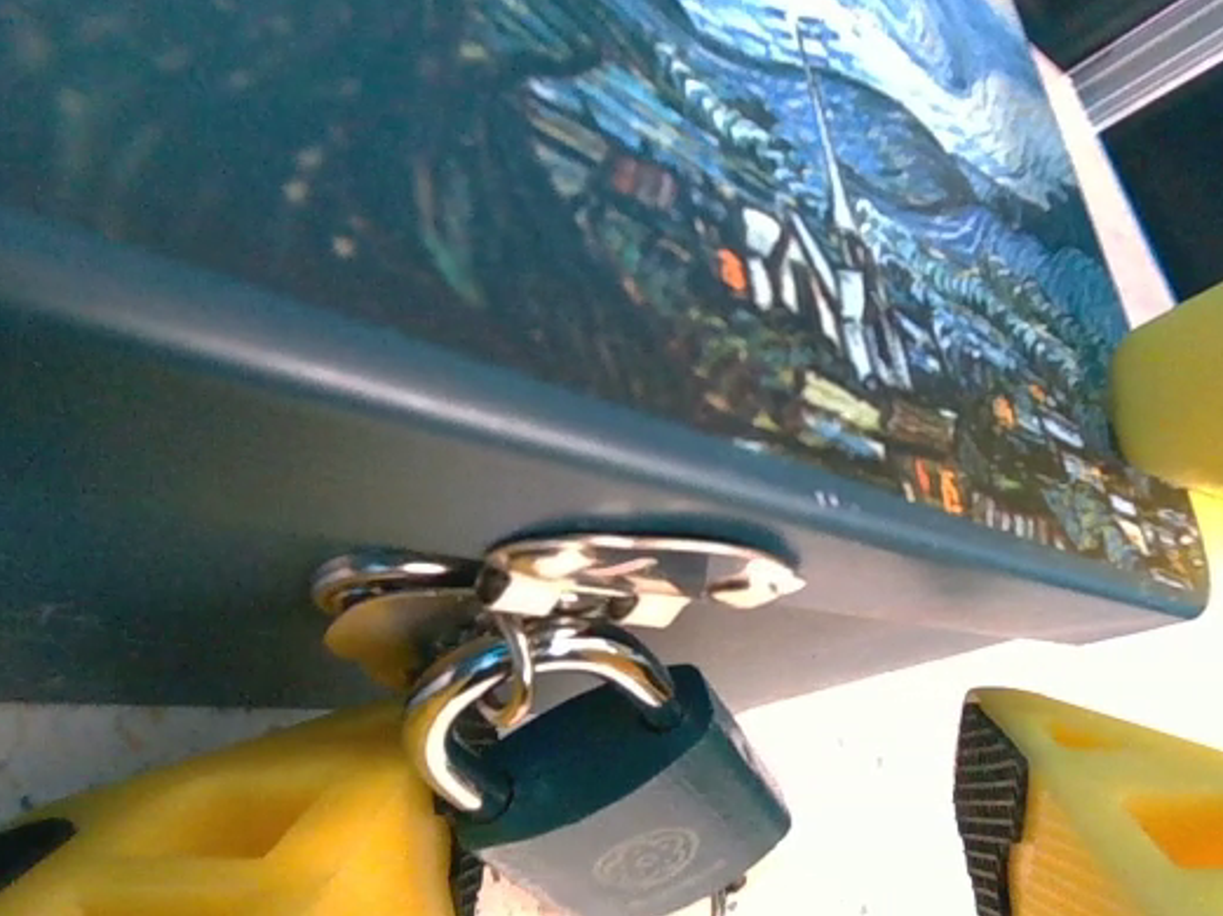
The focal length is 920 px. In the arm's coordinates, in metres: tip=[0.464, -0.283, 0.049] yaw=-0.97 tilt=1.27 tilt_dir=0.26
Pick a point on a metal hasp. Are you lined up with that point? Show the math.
Metal hasp: pixel (627, 576)
Going straight down, the gripper lands at: (721, 733)
Offset right in the image ≈ -0.035 m
Offset up in the image ≈ -0.004 m
Image right, in the arm's axes = (cos(yaw), sin(yaw)) = (cos(-0.97), sin(-0.97)) = (0.565, -0.825)
Image up, in the arm's axes = (-sin(yaw), cos(yaw)) = (0.825, 0.565)
Move = offset right × image right + offset up × image up = -0.035 × (0.565, -0.825) + (-0.004) × (0.825, 0.565) = (-0.023, 0.027) m
Goal = tip + move = (0.464, -0.283) + (-0.023, 0.027) = (0.441, -0.256) m
Distance to move = √((-0.023)² + 0.027²) = 0.035 m
Lined up (within 0.02 m)? 0.035 ≥ 0.02, so no
